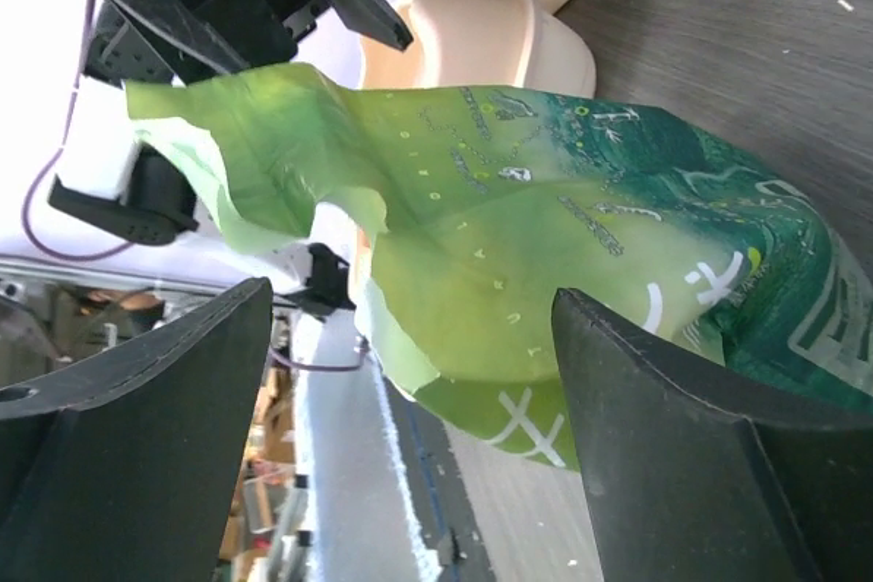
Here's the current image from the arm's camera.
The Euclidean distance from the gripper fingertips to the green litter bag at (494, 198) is fifty-eight millimetres.
